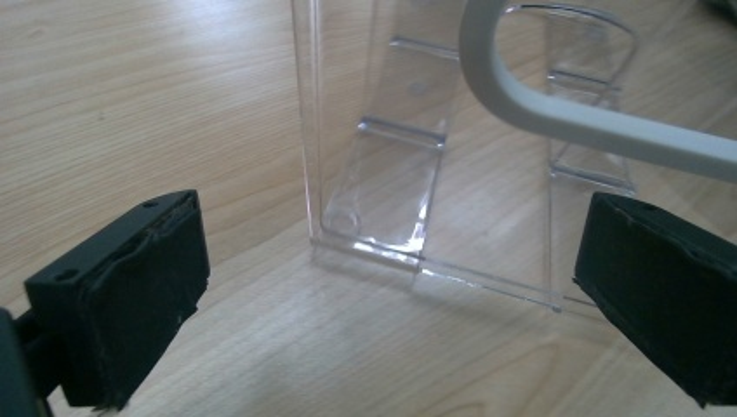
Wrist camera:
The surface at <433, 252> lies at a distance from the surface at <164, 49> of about 7.9 in.
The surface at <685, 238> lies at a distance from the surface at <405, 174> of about 5.1 in.
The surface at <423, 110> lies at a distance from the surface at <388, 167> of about 1.9 in.
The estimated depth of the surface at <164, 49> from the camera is 8.9 in.
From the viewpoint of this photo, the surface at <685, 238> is 2.7 in away.
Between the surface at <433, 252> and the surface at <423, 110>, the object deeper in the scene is the surface at <423, 110>.
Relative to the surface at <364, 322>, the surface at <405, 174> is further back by 1.6 in.
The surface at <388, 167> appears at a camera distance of 7.5 in.
